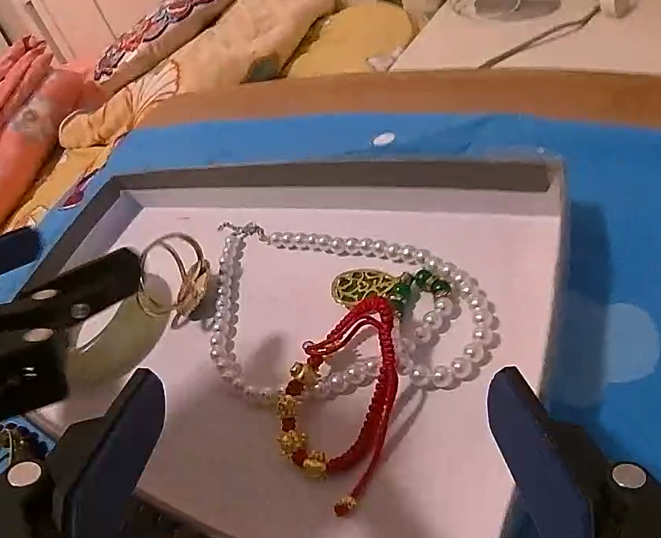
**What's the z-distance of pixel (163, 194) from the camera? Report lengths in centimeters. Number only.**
31

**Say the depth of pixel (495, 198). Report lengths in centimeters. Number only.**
21

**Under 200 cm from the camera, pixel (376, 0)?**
Yes.

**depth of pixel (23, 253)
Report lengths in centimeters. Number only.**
21

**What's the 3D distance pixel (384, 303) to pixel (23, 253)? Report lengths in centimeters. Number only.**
18

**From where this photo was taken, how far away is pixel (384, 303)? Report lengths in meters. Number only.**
0.18

